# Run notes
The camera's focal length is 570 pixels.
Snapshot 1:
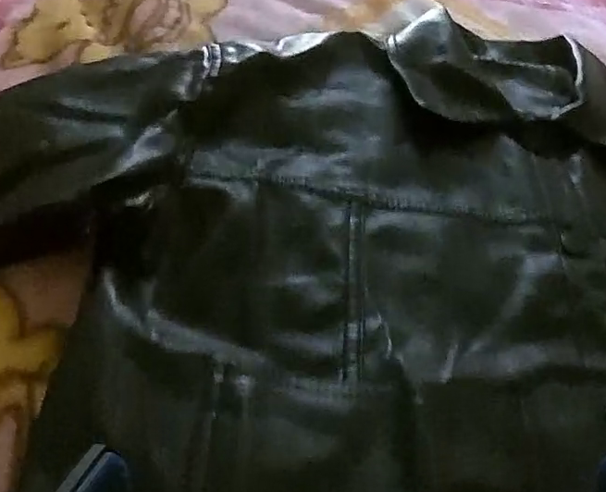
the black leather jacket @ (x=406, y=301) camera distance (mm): 254
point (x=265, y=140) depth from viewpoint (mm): 320
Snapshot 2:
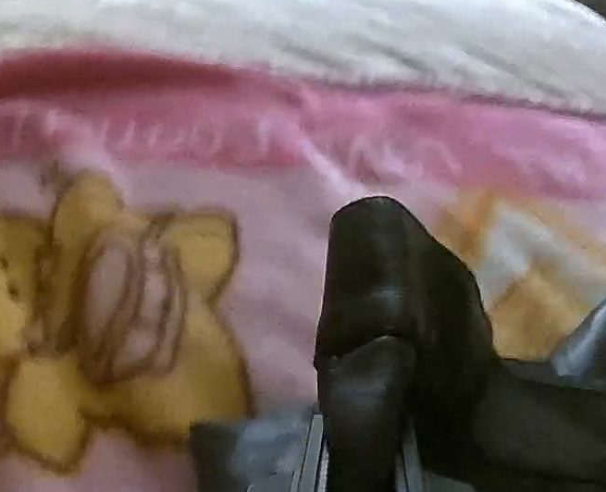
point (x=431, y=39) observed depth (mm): 728
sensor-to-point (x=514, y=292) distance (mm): 311
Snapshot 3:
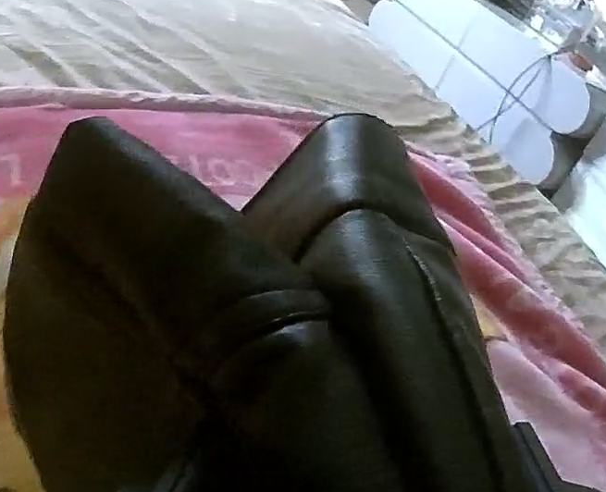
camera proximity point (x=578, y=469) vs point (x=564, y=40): point (x=578, y=469)
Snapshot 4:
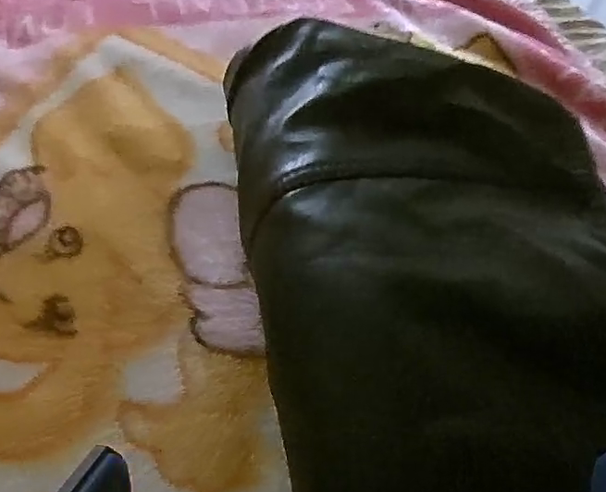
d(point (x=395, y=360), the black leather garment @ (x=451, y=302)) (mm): 33
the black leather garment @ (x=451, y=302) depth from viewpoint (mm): 203
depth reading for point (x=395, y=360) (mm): 189
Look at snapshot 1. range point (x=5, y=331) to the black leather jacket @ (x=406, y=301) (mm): 182
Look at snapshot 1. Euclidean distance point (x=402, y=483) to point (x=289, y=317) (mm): 88
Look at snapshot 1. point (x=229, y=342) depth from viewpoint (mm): 229
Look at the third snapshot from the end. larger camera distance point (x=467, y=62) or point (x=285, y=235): point (x=467, y=62)
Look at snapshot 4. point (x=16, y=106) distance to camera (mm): 404
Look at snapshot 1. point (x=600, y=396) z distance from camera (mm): 220
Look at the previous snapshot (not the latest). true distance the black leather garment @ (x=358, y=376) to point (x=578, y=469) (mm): 430
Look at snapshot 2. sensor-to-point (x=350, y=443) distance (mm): 99
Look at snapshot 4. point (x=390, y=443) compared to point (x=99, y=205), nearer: point (x=390, y=443)
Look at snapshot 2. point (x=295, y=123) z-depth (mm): 438
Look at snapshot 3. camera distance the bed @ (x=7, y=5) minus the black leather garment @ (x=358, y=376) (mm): 685
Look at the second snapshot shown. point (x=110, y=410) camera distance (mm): 218
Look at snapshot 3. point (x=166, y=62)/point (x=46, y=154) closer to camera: point (x=46, y=154)
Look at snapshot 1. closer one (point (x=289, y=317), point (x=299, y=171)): point (x=289, y=317)
